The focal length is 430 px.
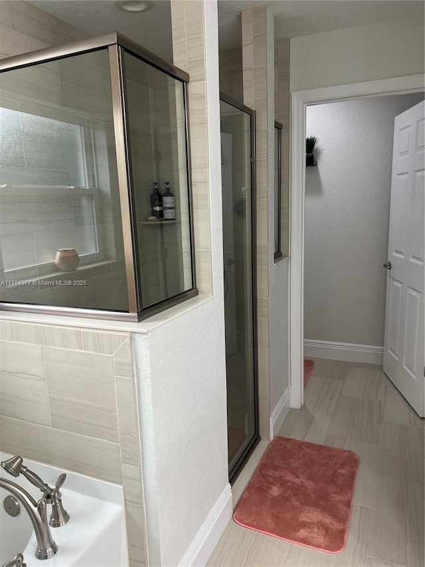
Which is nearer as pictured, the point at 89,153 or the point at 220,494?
the point at 89,153

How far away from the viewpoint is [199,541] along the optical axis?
5.89ft

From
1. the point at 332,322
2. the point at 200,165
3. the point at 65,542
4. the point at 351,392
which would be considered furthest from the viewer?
the point at 332,322

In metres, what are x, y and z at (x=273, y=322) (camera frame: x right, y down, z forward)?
(0.38, 0.24, 2.71)

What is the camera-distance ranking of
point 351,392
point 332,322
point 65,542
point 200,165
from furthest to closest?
point 332,322
point 351,392
point 200,165
point 65,542

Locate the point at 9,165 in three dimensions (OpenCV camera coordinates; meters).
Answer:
(-0.78, -0.45, 1.67)

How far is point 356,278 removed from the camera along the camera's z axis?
153 inches

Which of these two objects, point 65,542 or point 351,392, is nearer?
point 65,542

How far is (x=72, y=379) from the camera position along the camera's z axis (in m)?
1.50

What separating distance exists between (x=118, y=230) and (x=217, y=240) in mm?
501

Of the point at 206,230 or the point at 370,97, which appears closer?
the point at 206,230

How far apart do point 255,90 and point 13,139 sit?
136cm

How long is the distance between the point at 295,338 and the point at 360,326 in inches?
42.6

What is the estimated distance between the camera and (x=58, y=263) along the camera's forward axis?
1632 mm

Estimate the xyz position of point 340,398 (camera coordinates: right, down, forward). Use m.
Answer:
(0.97, 0.87, 3.29)

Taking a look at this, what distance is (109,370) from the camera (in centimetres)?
142

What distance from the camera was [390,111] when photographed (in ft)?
11.6

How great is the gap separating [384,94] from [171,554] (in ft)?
8.89

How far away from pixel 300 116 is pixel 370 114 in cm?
105

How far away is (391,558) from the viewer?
6.07 ft

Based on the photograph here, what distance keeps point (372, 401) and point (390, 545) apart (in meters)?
1.38

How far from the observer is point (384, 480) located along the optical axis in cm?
233

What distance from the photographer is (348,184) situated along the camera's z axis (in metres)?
3.76
